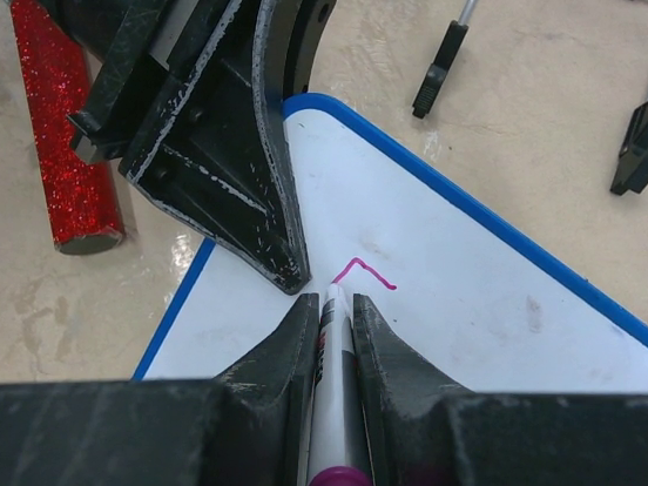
Input: Could you estimate how far the surface at (236, 159) is from the camera?
Output: approx. 17.7 cm
Input: Say the depth of the surface at (17, 201).
Output: approx. 33.3 cm
Input: Judge whether the surface at (336, 221) lies more than 30 cm away from the camera. (yes/no)
Output: no
